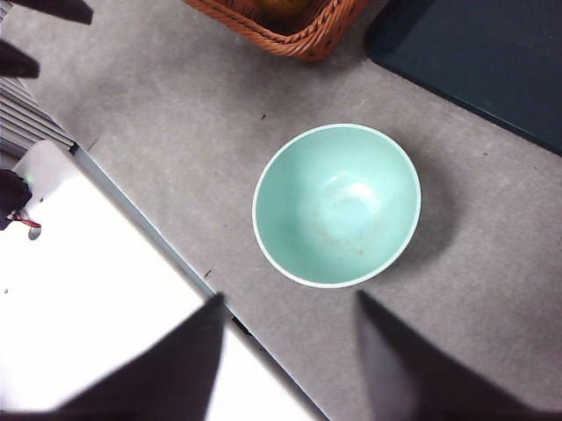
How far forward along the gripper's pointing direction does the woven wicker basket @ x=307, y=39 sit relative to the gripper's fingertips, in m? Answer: 0.240
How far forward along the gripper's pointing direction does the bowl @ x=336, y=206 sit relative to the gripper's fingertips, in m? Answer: 0.206
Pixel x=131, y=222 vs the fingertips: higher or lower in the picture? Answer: higher
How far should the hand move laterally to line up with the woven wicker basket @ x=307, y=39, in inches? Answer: 0.6 right
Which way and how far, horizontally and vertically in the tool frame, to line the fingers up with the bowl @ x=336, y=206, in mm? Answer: 40 right, then 46 down
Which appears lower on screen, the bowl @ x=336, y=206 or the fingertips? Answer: the fingertips
